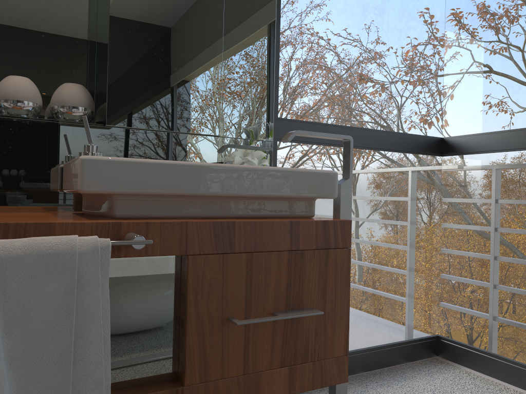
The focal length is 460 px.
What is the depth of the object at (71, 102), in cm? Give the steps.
Opposite edges: (47, 106), (94, 106)
Physical size ~ 15.3 cm
Size in the image = 94 - 47 = 47 px
Distance = focal length * physical size / size in the image = 460 * 15.3 / 47 = 149.7 cm
